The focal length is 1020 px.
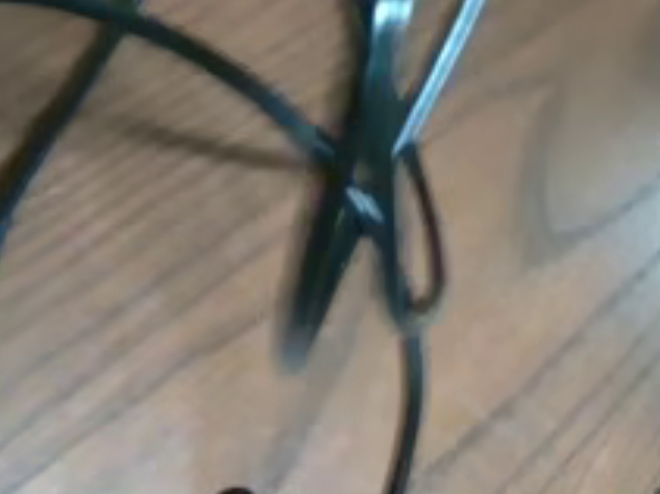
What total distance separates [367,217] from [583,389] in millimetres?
95

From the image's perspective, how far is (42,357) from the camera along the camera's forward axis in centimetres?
23.2

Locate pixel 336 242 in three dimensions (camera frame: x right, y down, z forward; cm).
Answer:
(0.3, -0.2, 27.5)

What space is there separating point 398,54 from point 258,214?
0.221ft

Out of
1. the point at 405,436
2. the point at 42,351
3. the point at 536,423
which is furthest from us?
the point at 536,423

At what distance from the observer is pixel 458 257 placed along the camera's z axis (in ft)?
0.977

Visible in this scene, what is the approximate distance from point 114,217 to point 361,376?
78mm

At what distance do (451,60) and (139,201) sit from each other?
11.0 cm

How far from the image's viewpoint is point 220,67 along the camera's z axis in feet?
0.860

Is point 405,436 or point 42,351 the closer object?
point 42,351

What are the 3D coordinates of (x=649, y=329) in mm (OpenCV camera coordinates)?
(109, 28, 339)

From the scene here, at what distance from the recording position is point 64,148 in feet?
0.784

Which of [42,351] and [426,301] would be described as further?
[426,301]

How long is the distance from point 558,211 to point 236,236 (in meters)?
0.115

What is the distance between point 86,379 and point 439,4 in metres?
0.151

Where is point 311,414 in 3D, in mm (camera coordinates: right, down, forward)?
(-4, 42, 265)

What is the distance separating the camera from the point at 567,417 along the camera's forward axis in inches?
12.37

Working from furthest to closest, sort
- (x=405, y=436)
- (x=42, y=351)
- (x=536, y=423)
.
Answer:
(x=536, y=423), (x=405, y=436), (x=42, y=351)

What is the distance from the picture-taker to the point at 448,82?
30.3cm

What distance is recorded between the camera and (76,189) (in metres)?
0.239

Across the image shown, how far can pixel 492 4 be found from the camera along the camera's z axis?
1.037 ft

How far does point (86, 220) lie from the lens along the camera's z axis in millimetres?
240
